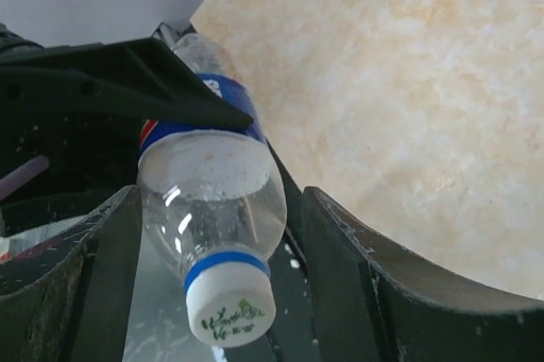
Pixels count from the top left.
toward the blue label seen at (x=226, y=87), the camera-relative depth direction for the white cap seen at (x=230, y=300): farther
Measured along the camera's axes, the move that sends the blue label seen at (x=226, y=87) to where the bottle seen at (x=207, y=170) is comes to 7 mm to the left, 41 mm down and 54 mm back.
The bottle is the target; the vertical direction the white cap seen at (x=230, y=300) needs to travel in the image is up.
